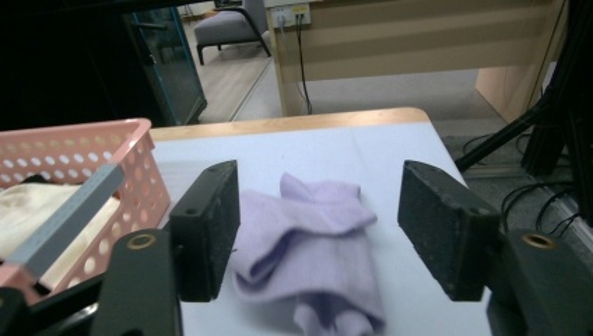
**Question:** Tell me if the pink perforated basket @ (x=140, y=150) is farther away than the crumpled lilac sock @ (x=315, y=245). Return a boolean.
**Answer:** True

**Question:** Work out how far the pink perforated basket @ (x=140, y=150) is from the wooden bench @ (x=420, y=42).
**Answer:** 1380 millimeters.

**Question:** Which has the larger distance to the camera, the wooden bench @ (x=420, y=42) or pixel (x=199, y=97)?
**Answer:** Pixel (x=199, y=97).

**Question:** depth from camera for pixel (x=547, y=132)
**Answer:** 1119 millimeters.

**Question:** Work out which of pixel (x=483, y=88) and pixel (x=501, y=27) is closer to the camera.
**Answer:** Pixel (x=501, y=27).

